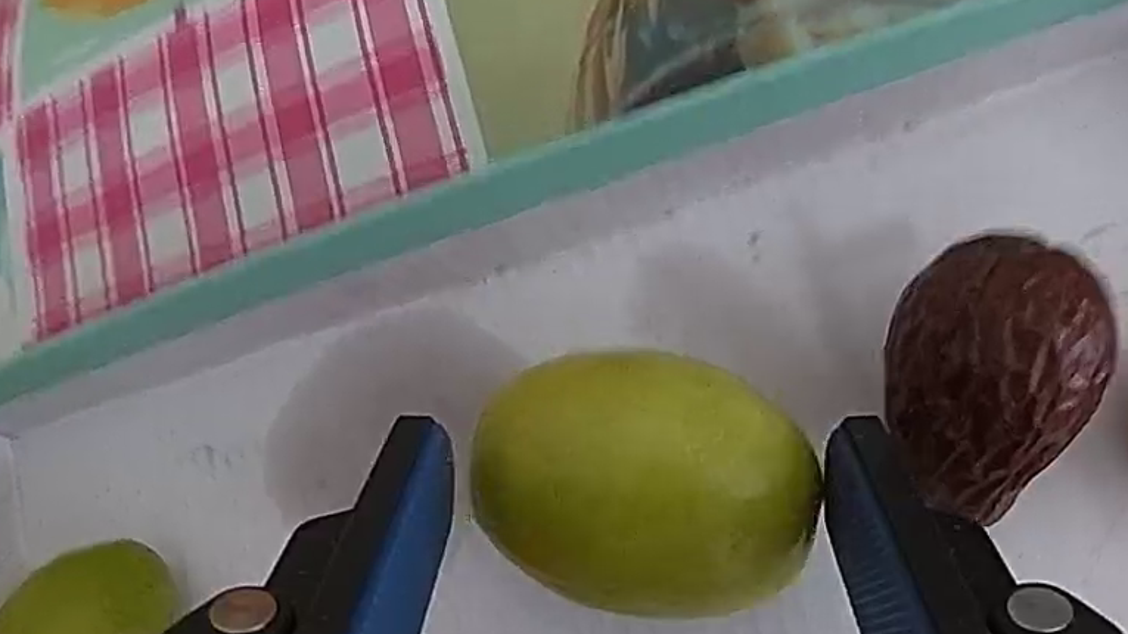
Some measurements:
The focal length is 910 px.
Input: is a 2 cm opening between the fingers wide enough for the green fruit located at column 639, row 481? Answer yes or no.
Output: No
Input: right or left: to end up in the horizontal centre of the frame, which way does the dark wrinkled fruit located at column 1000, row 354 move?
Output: Left
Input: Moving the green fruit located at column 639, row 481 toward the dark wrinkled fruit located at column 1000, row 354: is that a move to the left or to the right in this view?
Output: Right
